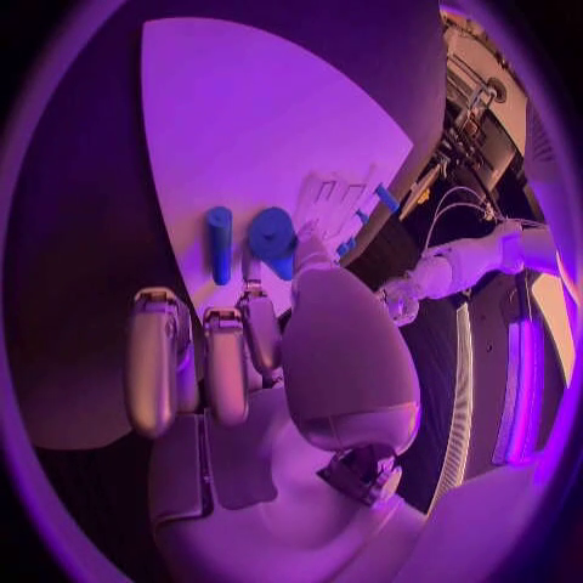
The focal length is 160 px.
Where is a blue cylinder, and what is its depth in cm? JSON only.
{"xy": [219, 243], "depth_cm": 8.9}
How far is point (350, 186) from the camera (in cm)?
13.6
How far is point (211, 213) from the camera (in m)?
0.082
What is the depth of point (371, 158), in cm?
15.9
